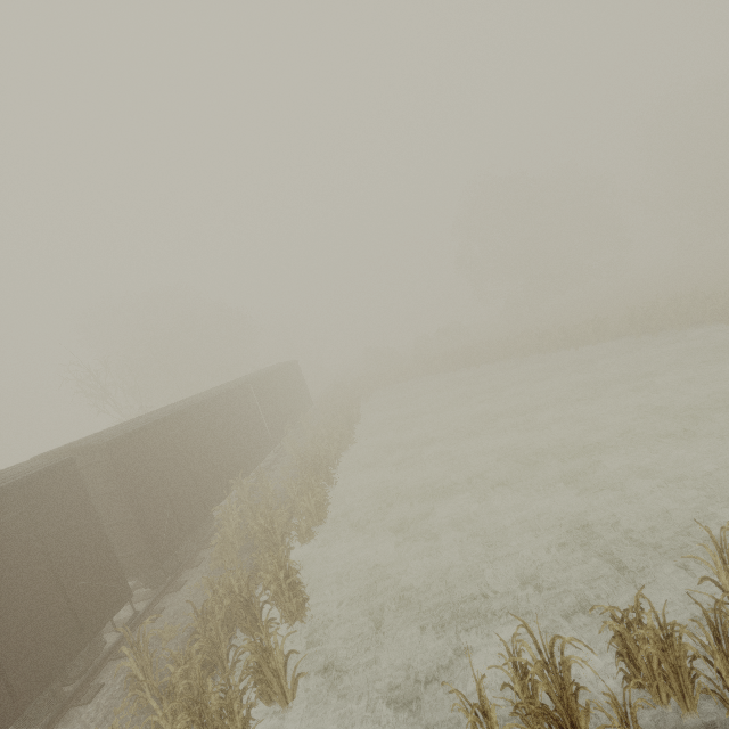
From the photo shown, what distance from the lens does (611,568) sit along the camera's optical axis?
754cm

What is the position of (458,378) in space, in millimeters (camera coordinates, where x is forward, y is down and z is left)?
(28562, 1116, -7364)

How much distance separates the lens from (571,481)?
11.2 metres

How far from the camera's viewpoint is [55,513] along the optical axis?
7703 millimetres

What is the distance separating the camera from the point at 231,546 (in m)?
11.9

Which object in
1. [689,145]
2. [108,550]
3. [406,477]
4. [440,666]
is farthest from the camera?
[689,145]

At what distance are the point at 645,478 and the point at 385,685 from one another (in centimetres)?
858

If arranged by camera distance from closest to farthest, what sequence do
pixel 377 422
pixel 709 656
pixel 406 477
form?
pixel 709 656
pixel 406 477
pixel 377 422

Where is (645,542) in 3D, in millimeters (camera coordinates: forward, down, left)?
(7926, 3876, -6105)

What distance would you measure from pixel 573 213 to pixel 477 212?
38.3 ft

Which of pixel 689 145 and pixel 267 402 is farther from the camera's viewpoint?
pixel 689 145

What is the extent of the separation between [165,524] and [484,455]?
11.5 metres

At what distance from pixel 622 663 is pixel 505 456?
874 cm

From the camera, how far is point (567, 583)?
7543mm

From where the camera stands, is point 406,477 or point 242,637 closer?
point 242,637

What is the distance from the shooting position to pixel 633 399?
15109 millimetres

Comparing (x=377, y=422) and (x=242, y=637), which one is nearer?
(x=242, y=637)

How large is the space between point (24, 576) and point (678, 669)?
10.6 meters

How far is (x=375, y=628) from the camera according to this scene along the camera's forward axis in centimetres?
815
